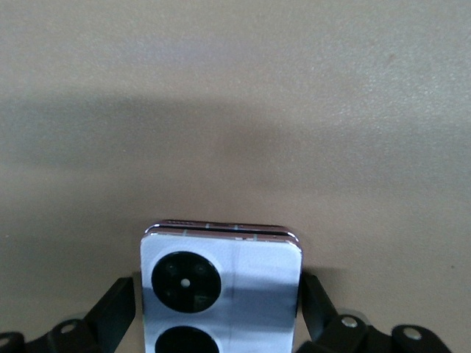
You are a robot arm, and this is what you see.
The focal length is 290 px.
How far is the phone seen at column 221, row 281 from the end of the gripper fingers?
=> It's 3.8 cm.
